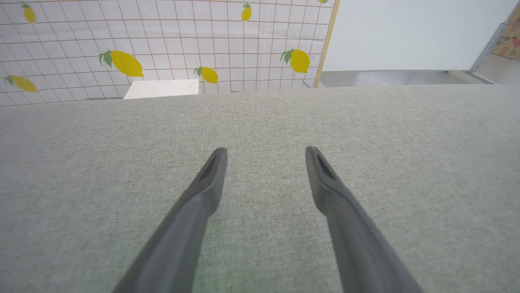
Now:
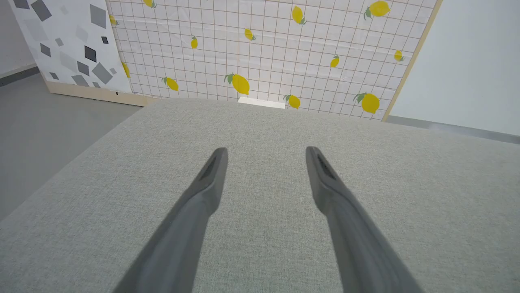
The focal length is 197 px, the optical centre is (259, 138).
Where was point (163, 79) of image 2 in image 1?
[6, 79]
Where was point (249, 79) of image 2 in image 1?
[136, 54]
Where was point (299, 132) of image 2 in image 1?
[152, 156]
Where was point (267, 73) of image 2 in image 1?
[160, 41]
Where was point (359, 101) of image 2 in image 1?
[287, 60]
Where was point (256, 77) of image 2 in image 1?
[146, 50]
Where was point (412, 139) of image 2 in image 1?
[365, 112]
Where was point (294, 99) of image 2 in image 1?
[209, 72]
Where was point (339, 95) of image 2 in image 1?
[263, 56]
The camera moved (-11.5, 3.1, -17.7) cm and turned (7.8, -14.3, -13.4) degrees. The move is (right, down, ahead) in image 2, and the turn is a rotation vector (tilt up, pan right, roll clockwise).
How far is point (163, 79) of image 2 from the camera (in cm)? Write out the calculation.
Same point in image 1: (6, 79)
Lens distortion: too large to triangulate
Depth by eye ≈ 95.7 cm
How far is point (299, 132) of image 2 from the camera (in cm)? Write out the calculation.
Same point in image 1: (152, 156)
Lens distortion: small
Corrected for the turn = (152, 156) rotated by (-7.8, 14.3, 13.4) degrees = (204, 162)
Disparity in x = 204 − 299 = -95 px
Pixels from centre = 204 − 259 = -55 px
Depth = (focal length × move right − pixels from centre × move ahead) / disparity = (197 × (-11.5) − (-55) × (-17.7)) / (-95) = (-2265.5 − 973.5) / (-95) = -3239 / (-95) = 34.1 cm
